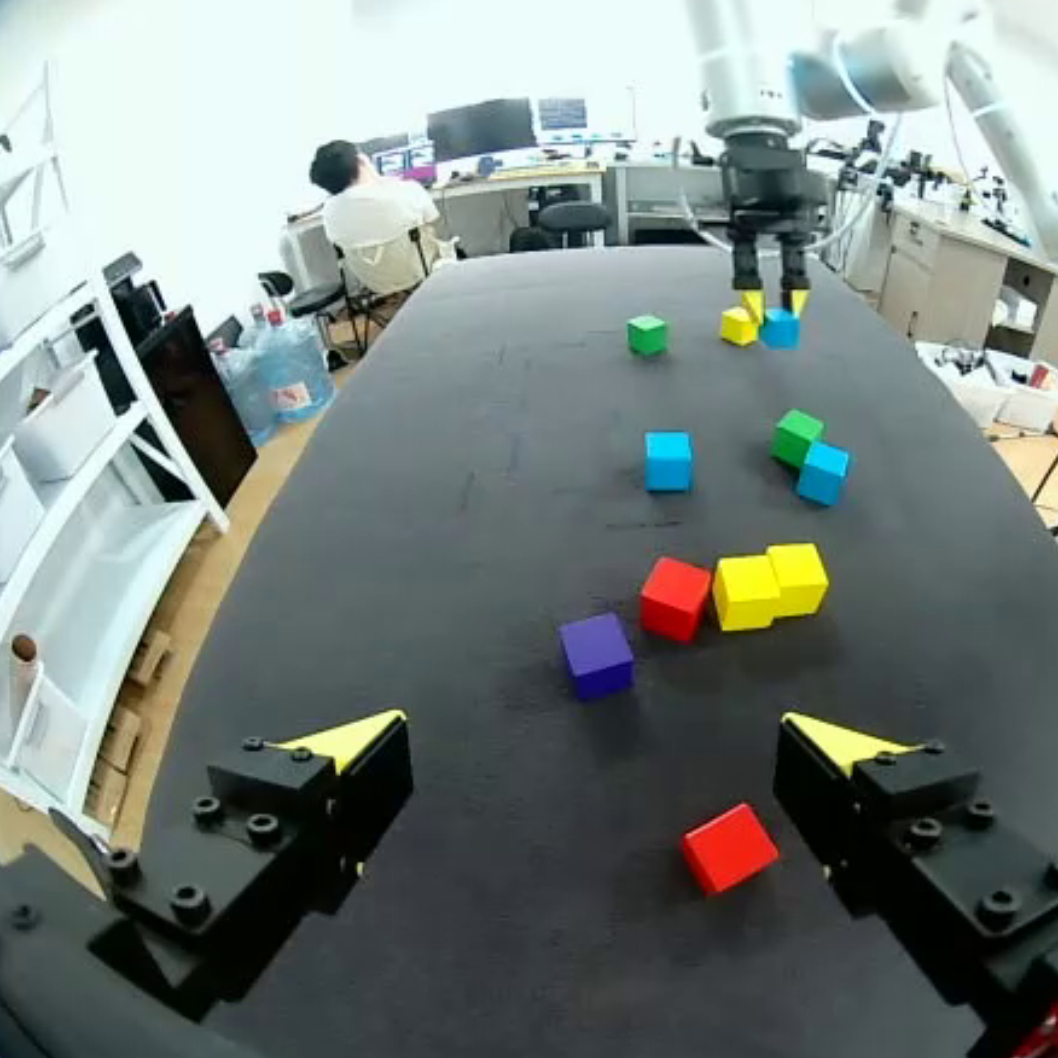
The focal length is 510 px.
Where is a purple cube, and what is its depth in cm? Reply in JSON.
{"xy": [597, 650], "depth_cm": 24.5}
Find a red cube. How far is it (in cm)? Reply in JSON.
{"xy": [677, 585], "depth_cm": 27.0}
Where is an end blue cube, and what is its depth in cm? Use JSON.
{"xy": [779, 332], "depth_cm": 43.8}
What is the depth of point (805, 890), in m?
0.179
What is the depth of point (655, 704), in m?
0.254
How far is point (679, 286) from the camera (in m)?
0.647
